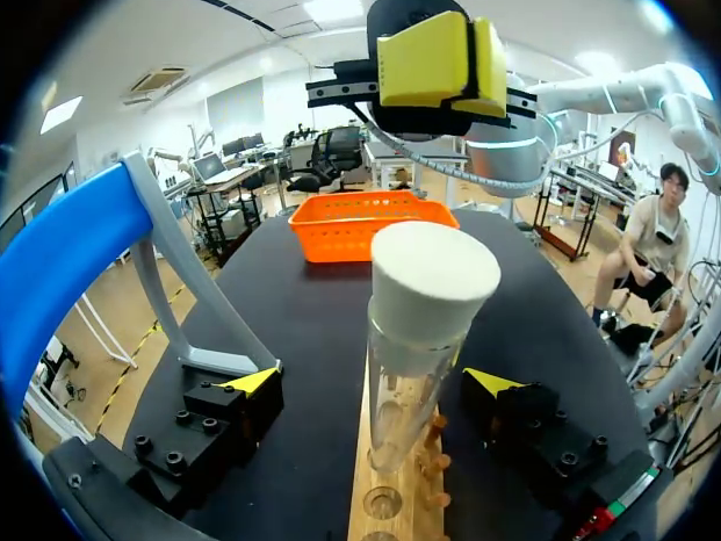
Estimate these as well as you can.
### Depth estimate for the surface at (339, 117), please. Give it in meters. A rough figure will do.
4.31 m.

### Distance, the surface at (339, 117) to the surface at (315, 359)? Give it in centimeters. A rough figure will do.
518 cm.

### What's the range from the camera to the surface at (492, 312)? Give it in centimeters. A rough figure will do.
31 cm.

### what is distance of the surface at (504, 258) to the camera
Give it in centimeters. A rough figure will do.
43 cm.

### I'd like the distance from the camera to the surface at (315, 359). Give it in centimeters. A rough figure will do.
28 cm.

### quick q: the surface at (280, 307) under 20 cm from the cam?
No.

